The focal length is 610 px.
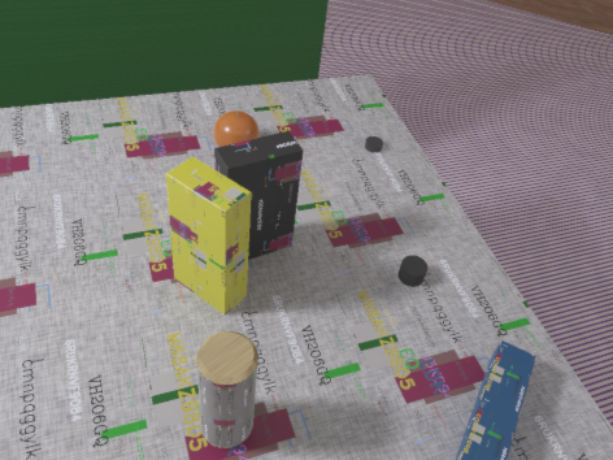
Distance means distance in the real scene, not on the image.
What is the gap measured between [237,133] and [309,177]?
12.4 cm

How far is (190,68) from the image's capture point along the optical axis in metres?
1.300

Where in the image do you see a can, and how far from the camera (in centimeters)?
[226, 387], 53.1 centimeters

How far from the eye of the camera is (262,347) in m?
0.705

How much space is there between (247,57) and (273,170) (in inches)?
27.81

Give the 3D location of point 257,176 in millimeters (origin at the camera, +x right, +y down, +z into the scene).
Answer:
(-55, -61, 688)

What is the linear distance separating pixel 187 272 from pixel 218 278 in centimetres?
5.6

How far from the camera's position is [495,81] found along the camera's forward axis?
2.345 metres

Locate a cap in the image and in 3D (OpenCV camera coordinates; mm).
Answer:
(412, 270), at (135, 52, 774)

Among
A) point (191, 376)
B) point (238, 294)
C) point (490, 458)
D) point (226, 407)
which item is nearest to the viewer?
point (226, 407)

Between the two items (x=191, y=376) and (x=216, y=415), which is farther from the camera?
(x=191, y=376)

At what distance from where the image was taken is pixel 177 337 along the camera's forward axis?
2.310ft

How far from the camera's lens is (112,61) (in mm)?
1236

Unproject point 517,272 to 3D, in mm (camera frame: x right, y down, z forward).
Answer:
(586, 117, 1671)

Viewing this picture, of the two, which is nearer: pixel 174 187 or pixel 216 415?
pixel 216 415

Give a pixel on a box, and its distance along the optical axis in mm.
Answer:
[490,432], 617 mm

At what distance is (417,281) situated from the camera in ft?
2.552

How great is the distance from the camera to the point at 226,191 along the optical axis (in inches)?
24.49

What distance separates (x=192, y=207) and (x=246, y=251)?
0.086m

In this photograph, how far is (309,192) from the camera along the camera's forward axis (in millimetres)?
887
